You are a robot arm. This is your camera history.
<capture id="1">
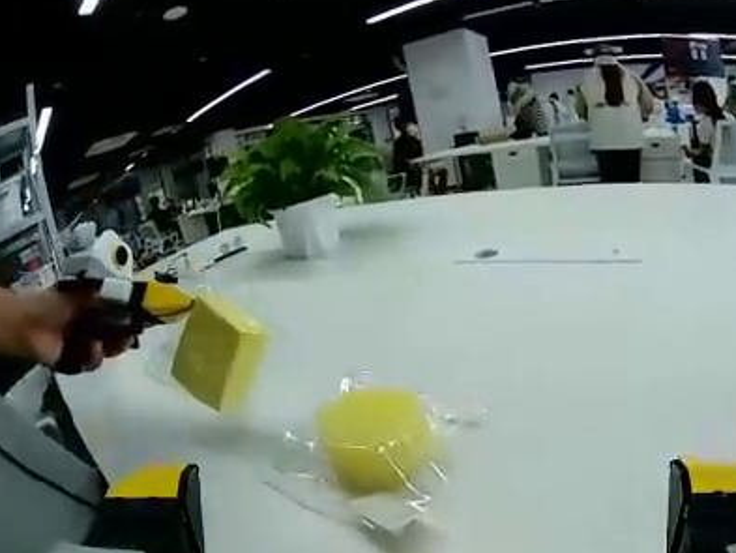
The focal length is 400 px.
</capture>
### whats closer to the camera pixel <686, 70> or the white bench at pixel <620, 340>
The white bench at pixel <620, 340>

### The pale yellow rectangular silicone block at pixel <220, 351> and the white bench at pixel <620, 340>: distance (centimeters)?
35.8cm

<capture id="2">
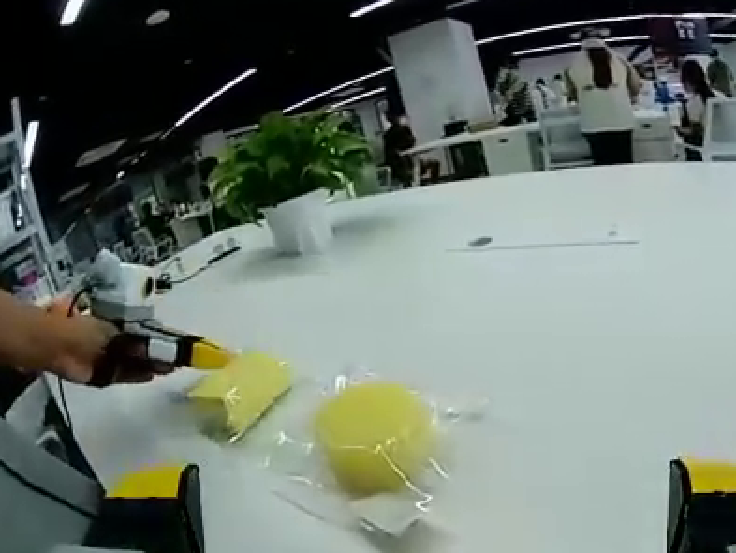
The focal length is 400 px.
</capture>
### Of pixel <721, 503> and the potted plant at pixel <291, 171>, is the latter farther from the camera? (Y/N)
Y

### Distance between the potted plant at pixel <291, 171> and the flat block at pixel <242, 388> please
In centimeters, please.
57.1cm

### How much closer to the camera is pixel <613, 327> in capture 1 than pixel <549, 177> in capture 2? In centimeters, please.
62.5cm

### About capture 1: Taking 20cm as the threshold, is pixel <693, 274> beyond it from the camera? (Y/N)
Y

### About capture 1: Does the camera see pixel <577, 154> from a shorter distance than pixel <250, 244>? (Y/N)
N

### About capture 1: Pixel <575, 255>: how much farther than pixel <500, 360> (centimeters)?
18.8cm

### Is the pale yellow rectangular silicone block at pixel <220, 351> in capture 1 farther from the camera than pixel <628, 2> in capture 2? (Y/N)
N

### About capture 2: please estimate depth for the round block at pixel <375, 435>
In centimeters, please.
23.1cm

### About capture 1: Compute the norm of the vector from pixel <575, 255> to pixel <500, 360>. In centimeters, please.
28.8cm

